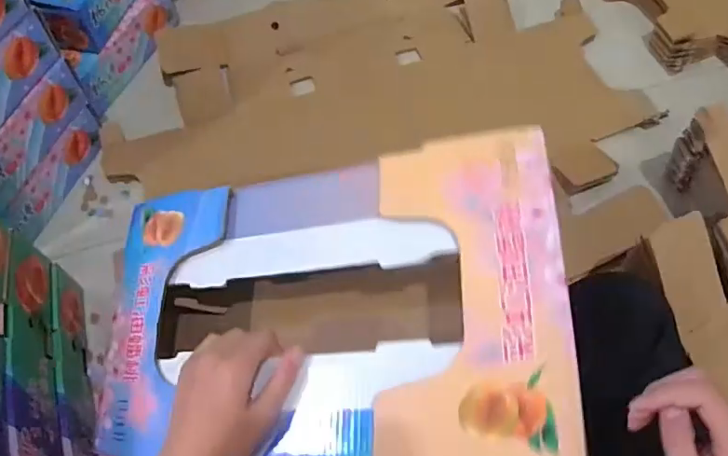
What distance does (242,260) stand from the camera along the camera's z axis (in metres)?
0.463

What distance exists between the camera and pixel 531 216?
1.261 feet

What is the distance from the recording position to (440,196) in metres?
0.417

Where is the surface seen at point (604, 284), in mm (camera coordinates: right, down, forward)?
(289, 74, 650)

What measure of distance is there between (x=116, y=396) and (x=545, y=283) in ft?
1.197

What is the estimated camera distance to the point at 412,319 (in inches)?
19.04

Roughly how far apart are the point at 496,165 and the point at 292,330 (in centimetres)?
24.5

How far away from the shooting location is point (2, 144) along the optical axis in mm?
639

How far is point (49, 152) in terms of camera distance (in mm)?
734

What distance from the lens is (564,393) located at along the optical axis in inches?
12.67

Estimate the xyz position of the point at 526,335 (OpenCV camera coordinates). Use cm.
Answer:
(10.2, 6.9, 34.8)

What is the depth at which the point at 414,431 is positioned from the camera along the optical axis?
1.136 feet

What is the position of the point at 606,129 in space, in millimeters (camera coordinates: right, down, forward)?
(373, -147, 815)

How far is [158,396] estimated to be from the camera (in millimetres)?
435
